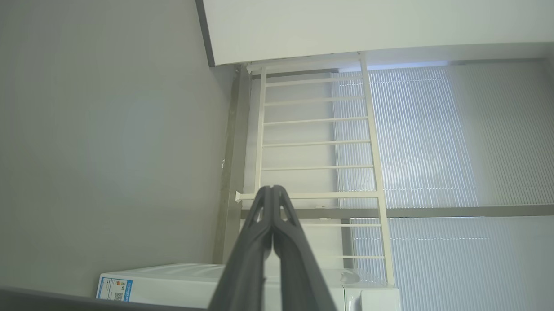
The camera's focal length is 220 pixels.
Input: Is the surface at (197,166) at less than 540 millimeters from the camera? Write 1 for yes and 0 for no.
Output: 0
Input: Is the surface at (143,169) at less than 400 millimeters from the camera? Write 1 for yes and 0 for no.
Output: 0
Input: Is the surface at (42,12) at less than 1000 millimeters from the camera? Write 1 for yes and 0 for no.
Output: 1
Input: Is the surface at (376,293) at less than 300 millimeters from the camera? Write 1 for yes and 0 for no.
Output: 0
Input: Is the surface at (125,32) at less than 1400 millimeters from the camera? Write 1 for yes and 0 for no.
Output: 1
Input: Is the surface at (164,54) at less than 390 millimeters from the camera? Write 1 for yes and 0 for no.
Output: 0
